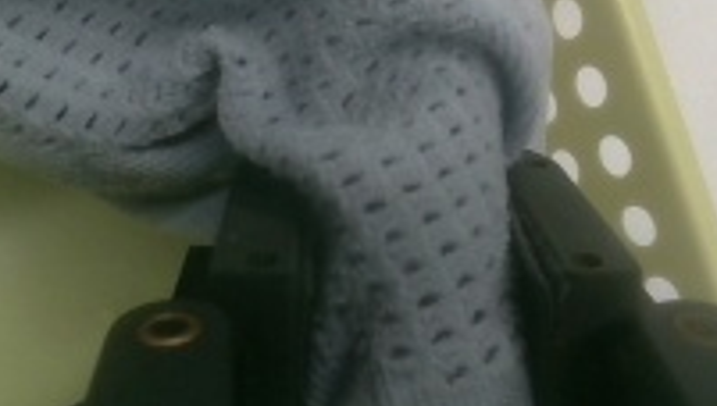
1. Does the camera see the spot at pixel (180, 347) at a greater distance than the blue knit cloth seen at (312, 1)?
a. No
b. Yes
a
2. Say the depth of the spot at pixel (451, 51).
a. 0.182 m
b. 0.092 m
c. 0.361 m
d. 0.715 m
b
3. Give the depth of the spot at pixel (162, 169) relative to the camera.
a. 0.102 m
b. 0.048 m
a
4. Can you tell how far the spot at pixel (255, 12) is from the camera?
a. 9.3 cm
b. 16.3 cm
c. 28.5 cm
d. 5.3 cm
a
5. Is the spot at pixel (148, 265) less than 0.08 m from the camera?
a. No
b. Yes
a
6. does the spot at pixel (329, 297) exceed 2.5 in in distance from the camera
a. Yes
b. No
a
